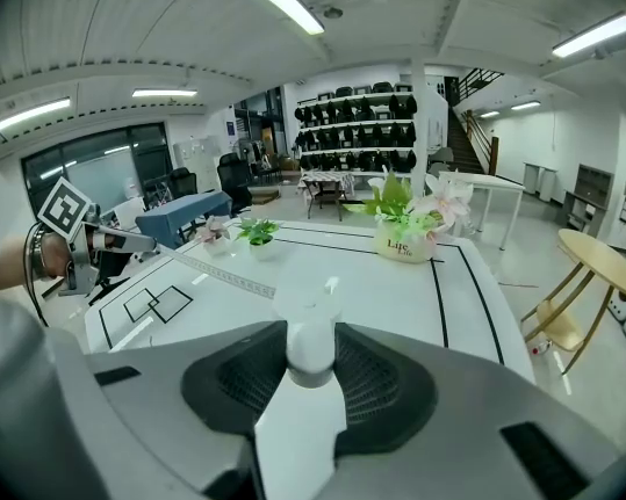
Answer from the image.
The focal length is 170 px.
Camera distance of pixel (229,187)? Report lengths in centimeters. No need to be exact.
225cm.

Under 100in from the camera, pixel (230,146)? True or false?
False.

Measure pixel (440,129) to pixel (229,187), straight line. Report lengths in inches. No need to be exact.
207in.

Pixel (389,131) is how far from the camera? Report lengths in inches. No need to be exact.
88in.

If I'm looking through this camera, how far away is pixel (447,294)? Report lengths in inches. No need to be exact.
10in.

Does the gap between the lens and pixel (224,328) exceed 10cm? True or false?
True.

